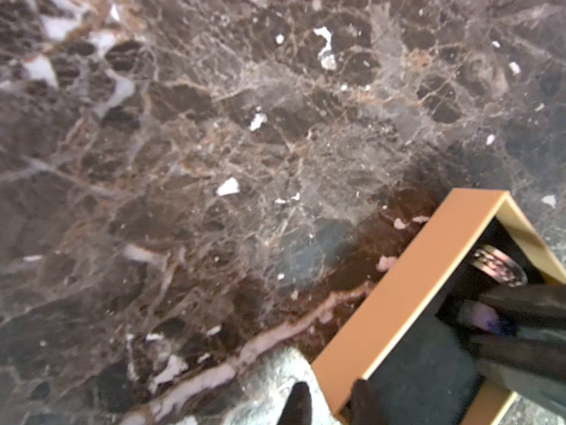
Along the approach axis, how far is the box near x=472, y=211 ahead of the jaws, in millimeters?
Roughly 35 mm
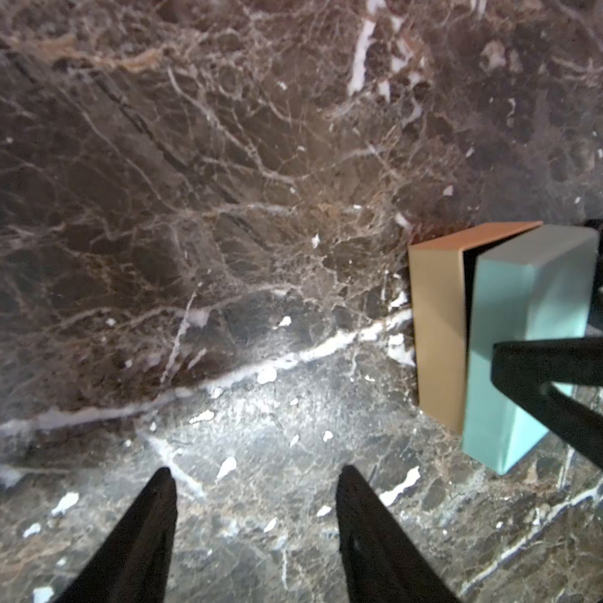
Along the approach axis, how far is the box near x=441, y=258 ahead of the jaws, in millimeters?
Roughly 63 mm
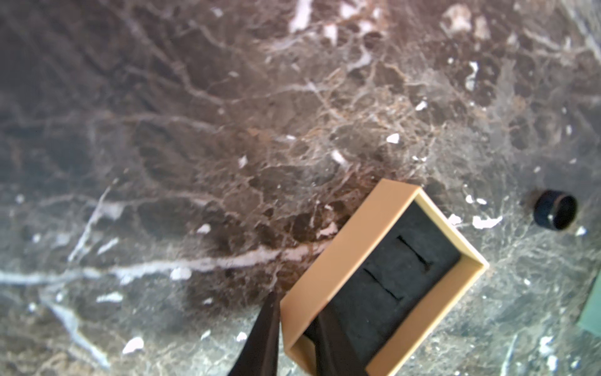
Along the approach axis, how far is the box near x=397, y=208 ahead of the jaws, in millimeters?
Roughly 5 mm
